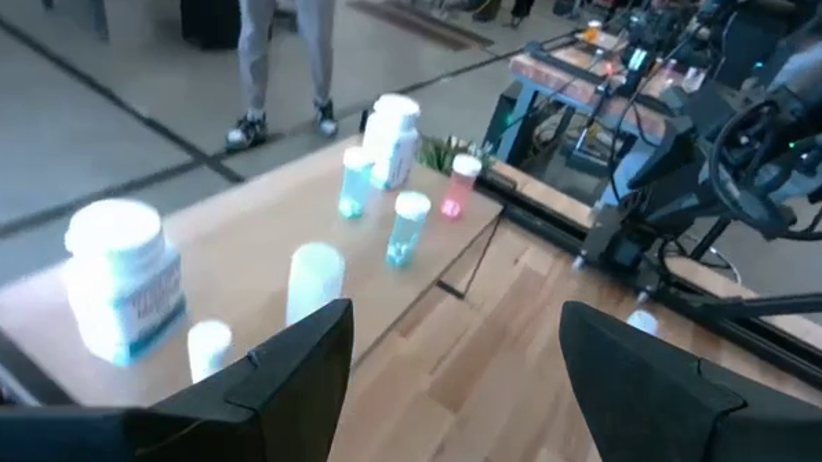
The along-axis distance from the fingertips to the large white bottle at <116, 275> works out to 99mm.
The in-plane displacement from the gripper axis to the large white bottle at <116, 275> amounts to 160mm left and 31mm down.
